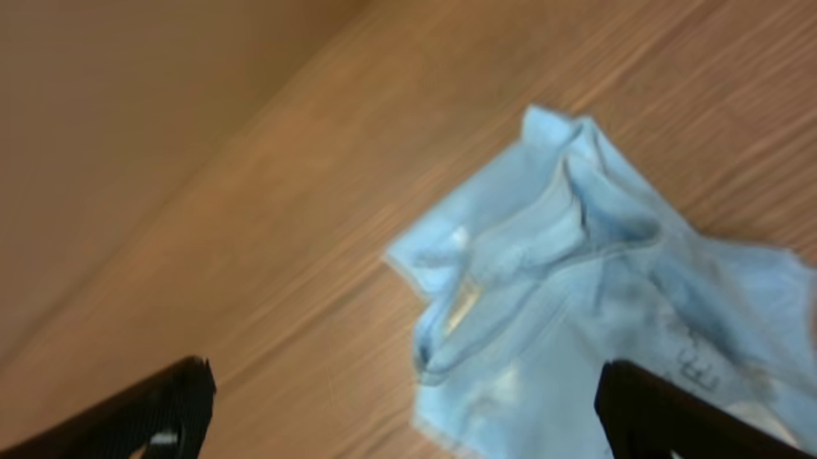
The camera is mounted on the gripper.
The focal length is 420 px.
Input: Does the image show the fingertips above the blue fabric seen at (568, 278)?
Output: no
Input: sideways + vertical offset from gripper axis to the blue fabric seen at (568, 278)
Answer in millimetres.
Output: right: 100 and down: 64
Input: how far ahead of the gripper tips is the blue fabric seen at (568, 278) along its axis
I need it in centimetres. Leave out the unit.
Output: 14.8
